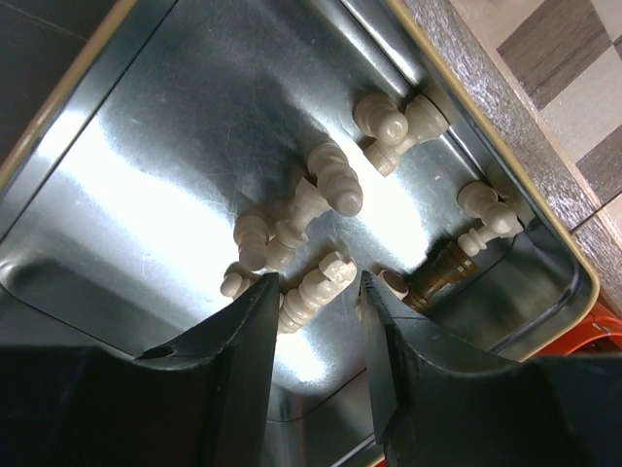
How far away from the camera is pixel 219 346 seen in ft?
0.260

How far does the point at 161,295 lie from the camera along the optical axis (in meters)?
0.176

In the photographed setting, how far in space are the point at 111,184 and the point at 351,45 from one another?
106mm

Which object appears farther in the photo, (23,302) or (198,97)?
(23,302)

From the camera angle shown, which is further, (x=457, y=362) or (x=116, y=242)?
(x=116, y=242)

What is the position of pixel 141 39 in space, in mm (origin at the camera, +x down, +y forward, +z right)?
(-65, 125, -58)

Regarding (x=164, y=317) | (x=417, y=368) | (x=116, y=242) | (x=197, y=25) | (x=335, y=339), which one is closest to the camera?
(x=417, y=368)

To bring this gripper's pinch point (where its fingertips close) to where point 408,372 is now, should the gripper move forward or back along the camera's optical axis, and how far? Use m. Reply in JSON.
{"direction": "back", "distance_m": 0.082}

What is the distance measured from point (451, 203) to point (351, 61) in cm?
7.8

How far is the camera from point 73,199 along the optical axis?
0.488 ft

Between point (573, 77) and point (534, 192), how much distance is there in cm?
5.2

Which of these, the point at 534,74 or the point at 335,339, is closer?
the point at 534,74

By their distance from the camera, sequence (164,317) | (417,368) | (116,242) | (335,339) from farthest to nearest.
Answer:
(335,339)
(164,317)
(116,242)
(417,368)

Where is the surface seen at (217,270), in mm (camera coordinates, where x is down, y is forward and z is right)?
(17, 174, -45)

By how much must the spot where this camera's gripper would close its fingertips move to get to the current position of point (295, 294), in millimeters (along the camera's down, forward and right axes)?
(9, 28, -10)

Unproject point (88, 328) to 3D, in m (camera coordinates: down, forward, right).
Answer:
(0.045, 0.178, -0.108)

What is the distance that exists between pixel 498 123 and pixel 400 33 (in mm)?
48

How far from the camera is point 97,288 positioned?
0.170m

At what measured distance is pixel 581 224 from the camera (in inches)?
6.50

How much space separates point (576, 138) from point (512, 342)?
87 mm

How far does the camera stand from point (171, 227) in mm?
161

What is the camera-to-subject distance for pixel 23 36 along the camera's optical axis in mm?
126

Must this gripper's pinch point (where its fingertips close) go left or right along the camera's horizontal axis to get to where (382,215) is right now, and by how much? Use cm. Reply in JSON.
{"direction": "right", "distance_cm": 2.9}

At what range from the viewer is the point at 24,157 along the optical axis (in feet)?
0.309

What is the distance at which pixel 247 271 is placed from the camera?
175 mm

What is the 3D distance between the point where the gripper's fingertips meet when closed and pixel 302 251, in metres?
0.029
